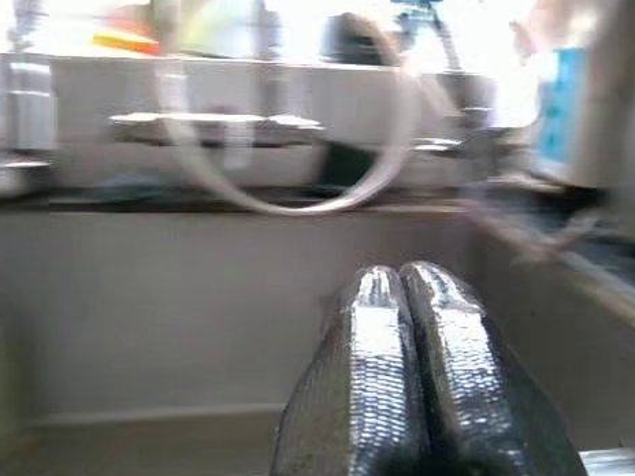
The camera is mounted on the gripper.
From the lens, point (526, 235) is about 449 millimetres away.
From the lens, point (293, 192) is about 550 millimetres away.
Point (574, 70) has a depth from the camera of 459 millimetres.
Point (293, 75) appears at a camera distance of 534 millimetres.
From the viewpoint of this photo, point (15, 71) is 529 millimetres away.
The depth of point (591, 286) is 354 millimetres.
